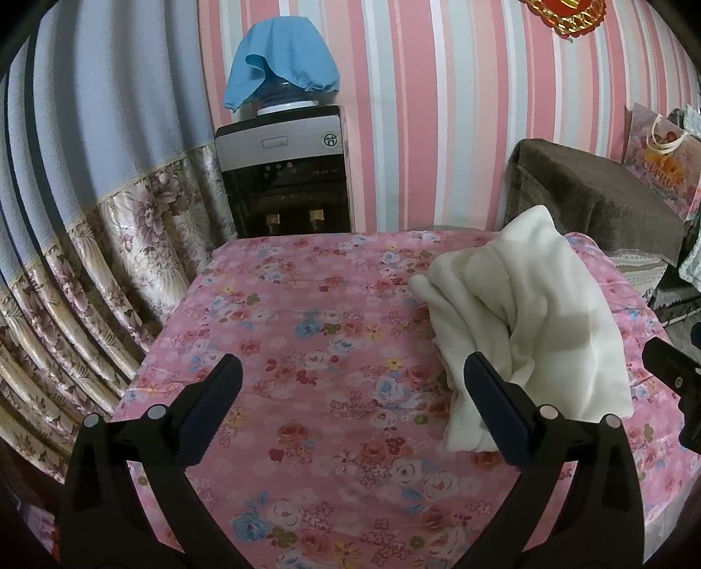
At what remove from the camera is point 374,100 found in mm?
786

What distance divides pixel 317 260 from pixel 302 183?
0.260 meters

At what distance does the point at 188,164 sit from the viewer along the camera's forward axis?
64.3 centimetres

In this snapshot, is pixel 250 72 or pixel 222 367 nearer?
pixel 222 367

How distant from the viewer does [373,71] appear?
71.7cm

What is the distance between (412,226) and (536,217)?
768 millimetres

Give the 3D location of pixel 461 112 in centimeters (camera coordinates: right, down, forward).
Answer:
(39.8, -60.6, 77.6)

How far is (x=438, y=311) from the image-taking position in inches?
12.61

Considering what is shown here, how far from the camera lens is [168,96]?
49.8 centimetres

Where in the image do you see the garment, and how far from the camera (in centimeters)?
(526, 315), 23.3 centimeters

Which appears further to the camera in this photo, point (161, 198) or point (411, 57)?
point (411, 57)

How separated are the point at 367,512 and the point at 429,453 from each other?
0.298ft

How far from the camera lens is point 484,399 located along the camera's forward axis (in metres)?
0.084

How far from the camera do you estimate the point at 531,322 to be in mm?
229

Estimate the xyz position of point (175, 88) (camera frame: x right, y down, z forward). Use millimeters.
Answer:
(-578, -640, 584)

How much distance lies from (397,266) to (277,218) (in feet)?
1.495

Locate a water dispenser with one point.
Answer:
[285, 175]

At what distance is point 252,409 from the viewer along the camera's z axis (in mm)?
294

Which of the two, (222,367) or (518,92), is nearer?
(222,367)
